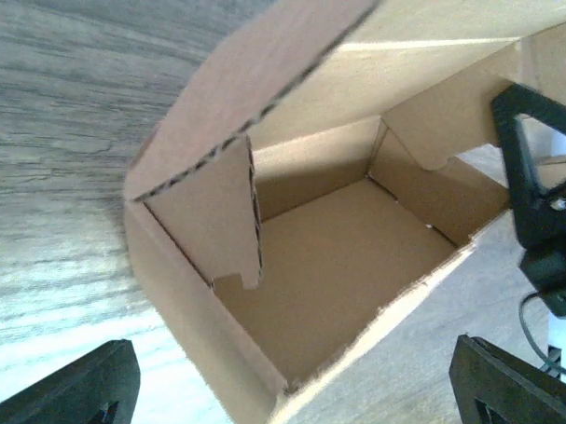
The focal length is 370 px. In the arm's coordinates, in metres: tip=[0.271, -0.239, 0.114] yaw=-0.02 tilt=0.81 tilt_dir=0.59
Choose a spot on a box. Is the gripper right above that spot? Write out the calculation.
Box: pixel (304, 200)
Spot straight below the gripper: (270, 349)
Error right in the image ≈ 0.094 m
Error up in the image ≈ 0.051 m
Image right, in the arm's axes = (cos(yaw), sin(yaw)) = (cos(-0.02), sin(-0.02)) = (1.000, -0.020)
Image up, in the arm's axes = (-sin(yaw), cos(yaw)) = (0.020, 1.000)
Move = error right * image right + error up * image up = 0.094 * (1.000, -0.020) + 0.051 * (0.020, 1.000) = (0.095, 0.049) m
Goal = tip + move = (0.271, -0.239) + (0.095, 0.049) = (0.366, -0.190) m
Length of the move = sqrt(0.095^2 + 0.049^2) = 0.107 m
Lined up (within 0.02 m)? 0.107 >= 0.02, so no
